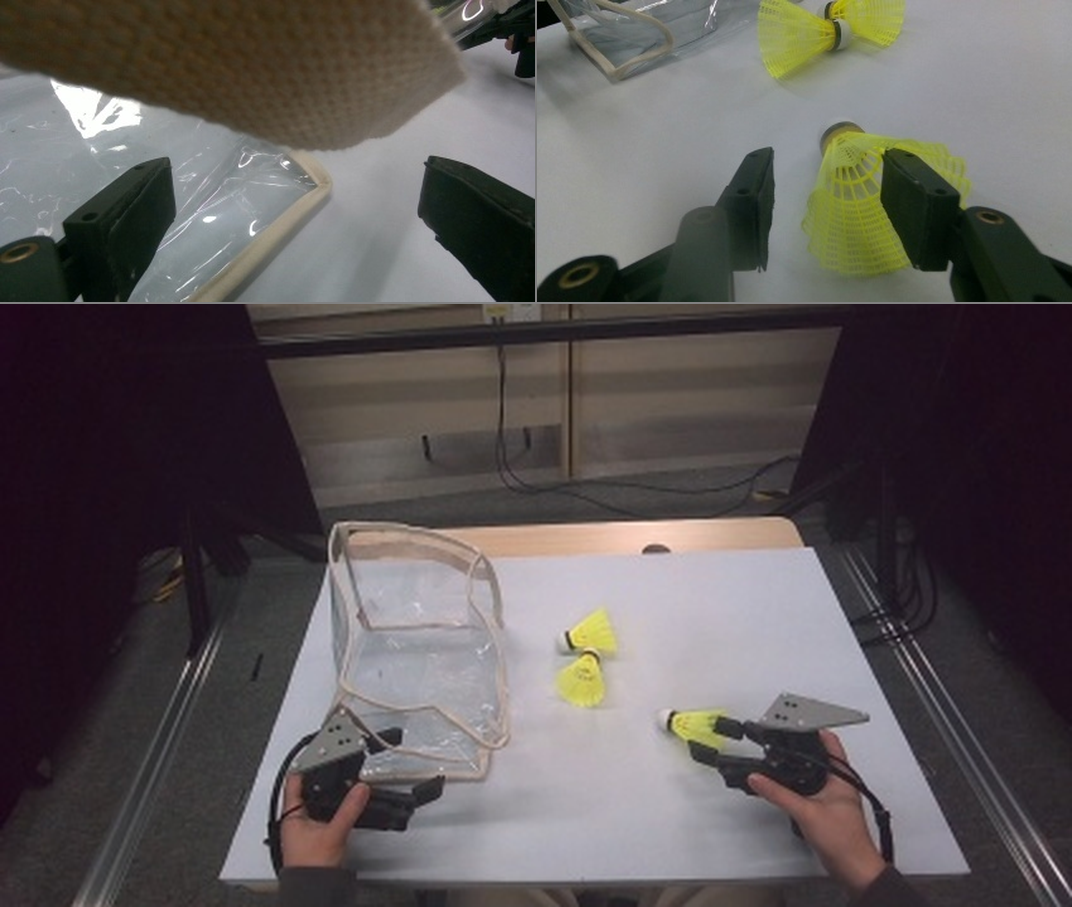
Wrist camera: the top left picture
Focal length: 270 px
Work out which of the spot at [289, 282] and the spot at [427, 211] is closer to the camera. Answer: The spot at [427, 211]
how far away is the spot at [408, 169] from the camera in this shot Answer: 8.4 inches
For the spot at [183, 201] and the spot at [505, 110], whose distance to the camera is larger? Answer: The spot at [505, 110]
